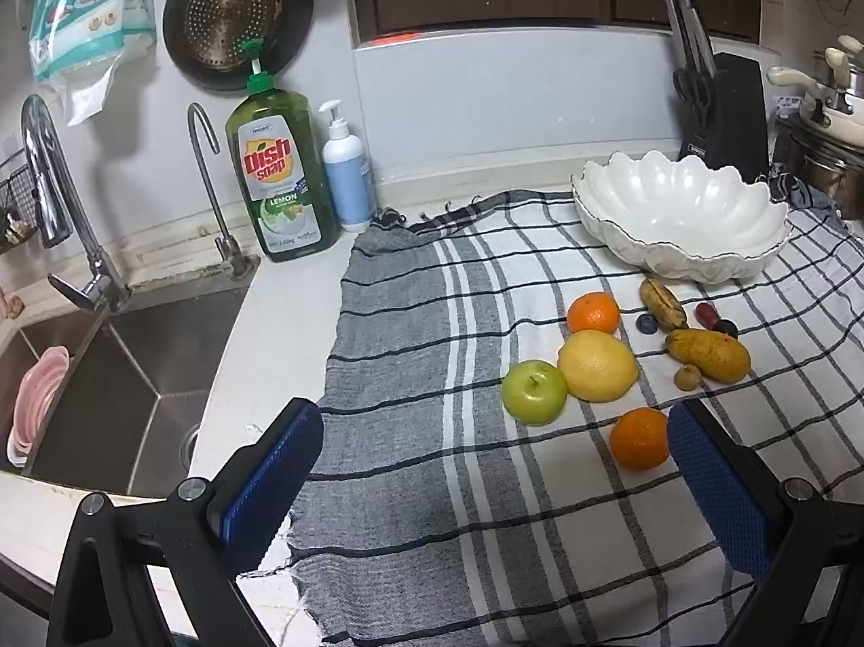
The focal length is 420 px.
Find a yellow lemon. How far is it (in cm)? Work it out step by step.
Location: (599, 367)
Edge pixels: (568, 338), (623, 394)
Apparent size = √((623 − 568)² + (394 − 338)²) = 78 px
Physical size ≈ 5.9 cm
Distance from the camera = focal length × physical size / apparent size = 420 × 5.9 / 78 = 31.8 cm
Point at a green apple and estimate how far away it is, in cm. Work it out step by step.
Location: (535, 389)
Edge pixels: (504, 377), (562, 406)
Apparent size = √((562 − 504)² + (406 − 377)²) = 65 px
Physical size ≈ 4.7 cm
Distance from the camera = focal length × physical size / apparent size = 420 × 4.7 / 65 = 30.4 cm
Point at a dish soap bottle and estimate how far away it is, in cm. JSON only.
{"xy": [271, 144], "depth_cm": 42.6}
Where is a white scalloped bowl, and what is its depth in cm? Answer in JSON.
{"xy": [682, 218], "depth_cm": 54.1}
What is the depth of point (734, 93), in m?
0.499
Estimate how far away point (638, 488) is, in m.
0.251
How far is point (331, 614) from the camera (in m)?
0.181
